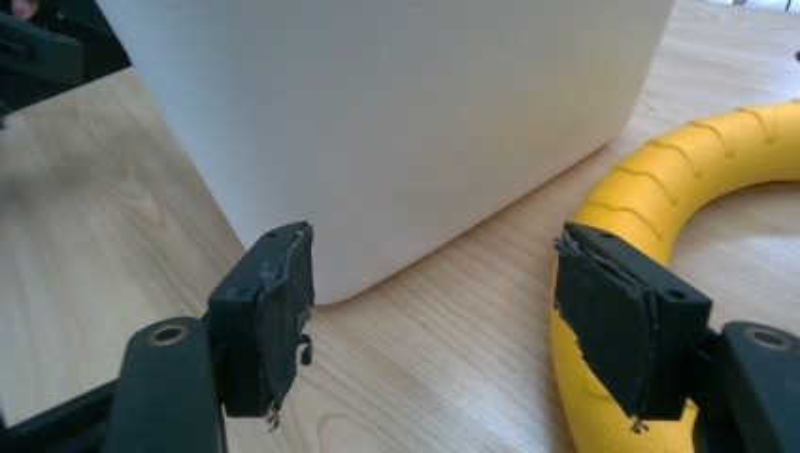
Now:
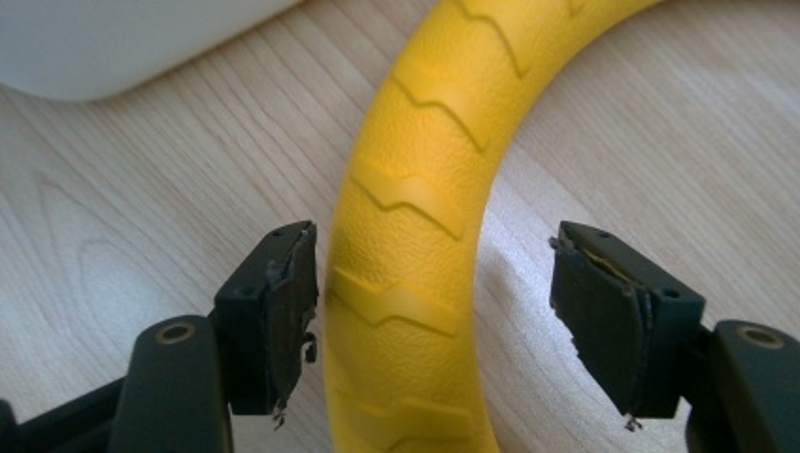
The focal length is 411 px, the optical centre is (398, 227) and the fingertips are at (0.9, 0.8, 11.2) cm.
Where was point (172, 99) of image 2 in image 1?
[383, 301]
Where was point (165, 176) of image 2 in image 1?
[385, 356]
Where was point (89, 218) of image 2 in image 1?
[325, 396]
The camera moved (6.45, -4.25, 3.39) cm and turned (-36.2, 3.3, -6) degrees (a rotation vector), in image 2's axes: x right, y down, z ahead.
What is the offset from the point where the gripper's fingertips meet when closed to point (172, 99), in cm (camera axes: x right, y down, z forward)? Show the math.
Same point in image 1: (383, 301)
Lens distortion: small
With the camera's turn undone = (383, 301) rotated by (36.2, -3.3, 6) degrees = (362, 23)
Parallax in x = 362 - 172 = 190 px
Pixels from centre = 362 - 398 = -36 px
Depth = (focal length * move right - pixels from centre * move ahead) / parallax = (411 * 6.45 - (-36) * 3.39) / 190 = (2650.95 - (-122.04)) / 190 = 2772.99 / 190 = 14.6 cm
Right of the camera = (x - centre x) * depth / focal length = (172 - 398) * 14.6 / 411 = -8.0 cm
Down from the camera = (y - centre y) * depth / focal length = (99 - 227) * 14.6 / 411 = -4.5 cm
Offset = (right, down, depth) - fingertips = (-8.0, -4.5, 14.6) - (0.9, 0.8, 11.2) = (-8.9, -5.3, 3.4) cm
Would the fingertips close on that exact spot? no
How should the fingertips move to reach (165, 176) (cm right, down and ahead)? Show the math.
Same point in image 1: (385, 356)
Lens distortion: small
With the camera's turn undone = (385, 356) rotated by (36.2, -3.3, 6) degrees = (361, 84)
Parallax in x = 361 - 165 = 196 px
Pixels from centre = 361 - 398 = -37 px
Depth = (focal length * move right - pixels from centre * move ahead) / parallax = (411 * 6.45 - (-37) * 3.39) / 196 = (2650.95 - (-125.43)) / 196 = 2776.38 / 196 = 14.2 cm
Right of the camera = (x - centre x) * depth / focal length = (165 - 398) * 14.2 / 411 = -8.1 cm
Down from the camera = (y - centre y) * depth / focal length = (176 - 227) * 14.2 / 411 = -1.8 cm
Offset = (right, down, depth) - fingertips = (-8.1, -1.8, 14.2) - (0.9, 0.8, 11.2) = (-9.0, -2.6, 3.0) cm
Would the fingertips close on that exact spot? no
